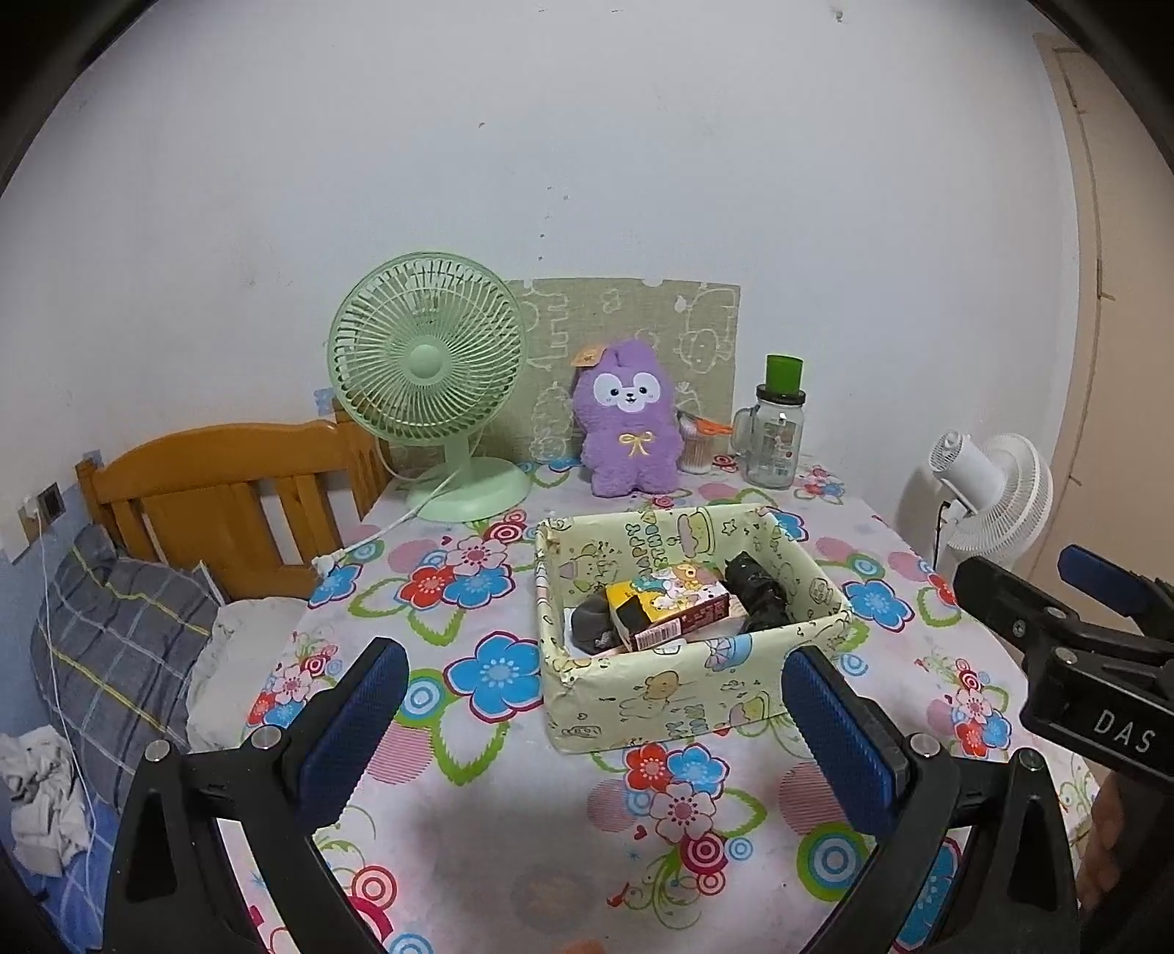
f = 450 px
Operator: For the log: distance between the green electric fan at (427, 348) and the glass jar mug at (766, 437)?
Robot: 448 mm
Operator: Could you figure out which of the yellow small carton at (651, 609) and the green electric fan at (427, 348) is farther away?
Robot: the green electric fan
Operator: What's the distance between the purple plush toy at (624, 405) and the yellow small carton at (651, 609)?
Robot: 356 mm
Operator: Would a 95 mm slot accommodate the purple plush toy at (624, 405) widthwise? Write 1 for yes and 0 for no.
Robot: 0
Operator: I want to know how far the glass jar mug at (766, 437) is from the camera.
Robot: 589 mm
